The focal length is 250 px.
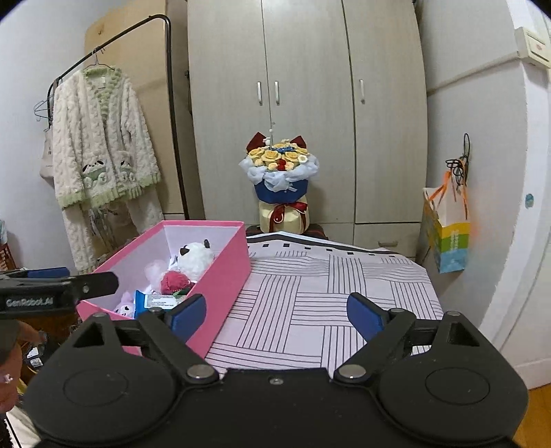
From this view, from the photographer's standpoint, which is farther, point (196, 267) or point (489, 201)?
point (489, 201)

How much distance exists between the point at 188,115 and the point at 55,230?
110.5 cm

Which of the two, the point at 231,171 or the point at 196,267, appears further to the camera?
the point at 231,171

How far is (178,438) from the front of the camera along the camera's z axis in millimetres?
35

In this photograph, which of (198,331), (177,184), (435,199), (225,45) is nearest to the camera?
(198,331)

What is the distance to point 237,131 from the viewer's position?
1.04m

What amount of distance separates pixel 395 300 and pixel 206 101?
1.05 metres

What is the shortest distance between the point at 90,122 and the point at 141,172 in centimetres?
37.8

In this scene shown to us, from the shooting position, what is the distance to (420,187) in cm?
103.6

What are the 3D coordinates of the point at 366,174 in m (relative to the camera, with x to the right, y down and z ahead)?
(0.400, -0.288, 1.050)

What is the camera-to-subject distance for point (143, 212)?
1.25 metres

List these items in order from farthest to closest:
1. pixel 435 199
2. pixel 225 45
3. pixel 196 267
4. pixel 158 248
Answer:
1. pixel 225 45
2. pixel 435 199
3. pixel 158 248
4. pixel 196 267

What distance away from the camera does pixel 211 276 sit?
35.5cm

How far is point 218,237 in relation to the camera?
51.6 cm

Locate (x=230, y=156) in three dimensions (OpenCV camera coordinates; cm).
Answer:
(-20.0, -37.1, 108.5)

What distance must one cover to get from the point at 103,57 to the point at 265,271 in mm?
1351

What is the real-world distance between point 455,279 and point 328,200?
64.0cm

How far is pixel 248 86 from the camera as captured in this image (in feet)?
3.11

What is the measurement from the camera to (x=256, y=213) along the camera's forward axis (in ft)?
3.89

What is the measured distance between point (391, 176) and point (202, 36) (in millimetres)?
1073

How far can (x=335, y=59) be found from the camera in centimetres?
85.7

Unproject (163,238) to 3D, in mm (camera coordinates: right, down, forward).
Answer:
(-254, -3, 543)

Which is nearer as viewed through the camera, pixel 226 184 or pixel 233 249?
pixel 233 249
